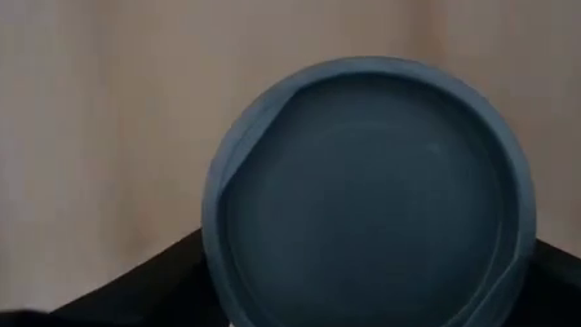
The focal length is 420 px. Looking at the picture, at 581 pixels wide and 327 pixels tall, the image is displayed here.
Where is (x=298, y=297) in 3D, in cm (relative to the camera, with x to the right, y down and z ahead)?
(0.2, 2.9, 8.9)

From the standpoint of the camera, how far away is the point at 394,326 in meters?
0.09

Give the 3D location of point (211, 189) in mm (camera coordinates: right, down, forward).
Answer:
(-15, 5, 84)

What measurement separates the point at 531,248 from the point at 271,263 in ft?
0.17

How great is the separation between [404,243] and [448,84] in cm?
3.4

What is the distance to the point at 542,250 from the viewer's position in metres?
0.08

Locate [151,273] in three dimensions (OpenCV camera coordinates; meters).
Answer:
(-0.024, 0.019, 0.074)

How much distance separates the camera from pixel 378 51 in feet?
0.49

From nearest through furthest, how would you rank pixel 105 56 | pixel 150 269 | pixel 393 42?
pixel 150 269 → pixel 393 42 → pixel 105 56

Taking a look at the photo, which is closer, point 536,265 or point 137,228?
point 536,265

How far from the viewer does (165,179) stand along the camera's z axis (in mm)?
180

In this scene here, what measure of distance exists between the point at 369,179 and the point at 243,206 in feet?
0.09

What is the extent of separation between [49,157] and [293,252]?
5.91 inches

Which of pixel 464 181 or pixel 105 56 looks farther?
pixel 105 56

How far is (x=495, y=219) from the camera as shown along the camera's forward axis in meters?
0.08

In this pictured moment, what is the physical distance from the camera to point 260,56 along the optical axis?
0.16m

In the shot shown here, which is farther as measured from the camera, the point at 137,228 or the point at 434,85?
the point at 137,228

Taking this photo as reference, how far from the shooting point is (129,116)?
0.590 ft

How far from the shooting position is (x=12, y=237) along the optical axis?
0.20m

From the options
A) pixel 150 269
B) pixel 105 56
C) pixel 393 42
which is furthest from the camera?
pixel 105 56

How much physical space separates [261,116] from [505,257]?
0.06 meters

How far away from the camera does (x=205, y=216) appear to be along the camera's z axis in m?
0.08
